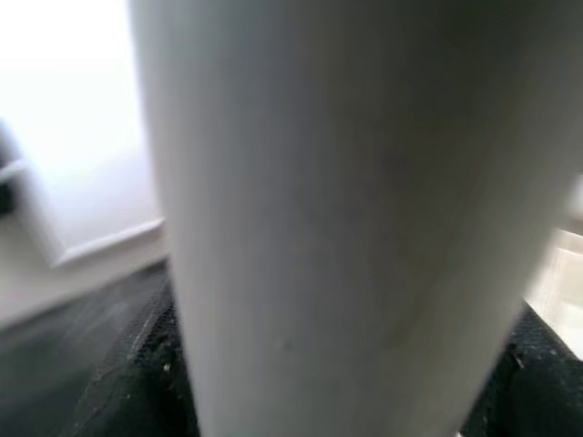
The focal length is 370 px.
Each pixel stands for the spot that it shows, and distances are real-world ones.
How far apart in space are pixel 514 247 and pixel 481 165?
0.122 ft

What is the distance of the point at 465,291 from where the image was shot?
5.3cm

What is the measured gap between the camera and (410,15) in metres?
0.037

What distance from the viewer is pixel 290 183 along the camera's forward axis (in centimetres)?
4.5

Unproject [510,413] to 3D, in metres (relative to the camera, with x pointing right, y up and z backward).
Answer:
(0.037, -0.034, -0.063)

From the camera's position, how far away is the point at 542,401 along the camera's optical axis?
60 millimetres

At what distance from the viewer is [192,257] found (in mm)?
60

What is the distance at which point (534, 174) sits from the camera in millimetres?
51

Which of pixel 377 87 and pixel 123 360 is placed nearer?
pixel 377 87

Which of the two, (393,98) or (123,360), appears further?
(123,360)

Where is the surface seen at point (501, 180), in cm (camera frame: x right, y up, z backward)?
(2.7, 0.5, -4.7)

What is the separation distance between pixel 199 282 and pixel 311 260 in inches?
0.88

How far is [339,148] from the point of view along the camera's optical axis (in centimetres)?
4.2

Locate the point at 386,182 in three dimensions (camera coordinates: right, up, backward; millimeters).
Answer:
(11, 4, -42)

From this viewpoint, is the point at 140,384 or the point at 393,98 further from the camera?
the point at 140,384

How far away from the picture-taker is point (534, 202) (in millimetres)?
61

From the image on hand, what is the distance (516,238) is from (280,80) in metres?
0.052

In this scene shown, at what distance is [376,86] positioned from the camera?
0.039m

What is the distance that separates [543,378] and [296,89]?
6.1 centimetres

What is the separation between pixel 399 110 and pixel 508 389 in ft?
0.181
